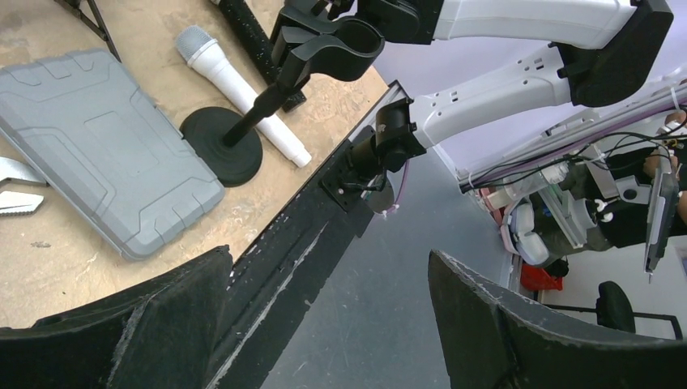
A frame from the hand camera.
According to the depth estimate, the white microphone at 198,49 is 42.8 centimetres from the camera.
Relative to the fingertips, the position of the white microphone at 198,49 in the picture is higher.
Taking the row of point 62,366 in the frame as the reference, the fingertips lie above it.
